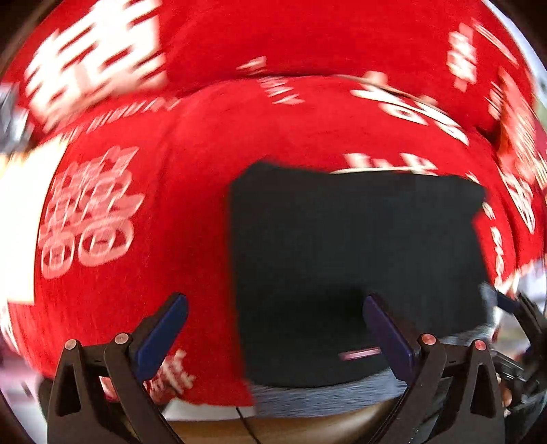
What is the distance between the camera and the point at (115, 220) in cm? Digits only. 20.6
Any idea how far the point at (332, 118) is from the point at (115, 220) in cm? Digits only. 33.9
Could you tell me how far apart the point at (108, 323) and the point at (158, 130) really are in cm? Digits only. 29.3
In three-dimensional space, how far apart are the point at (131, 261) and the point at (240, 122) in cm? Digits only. 23.2
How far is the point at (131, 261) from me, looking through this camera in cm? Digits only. 19.6
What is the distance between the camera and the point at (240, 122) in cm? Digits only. 27.1
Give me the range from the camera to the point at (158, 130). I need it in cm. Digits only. 28.0
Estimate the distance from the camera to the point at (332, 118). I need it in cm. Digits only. 28.7
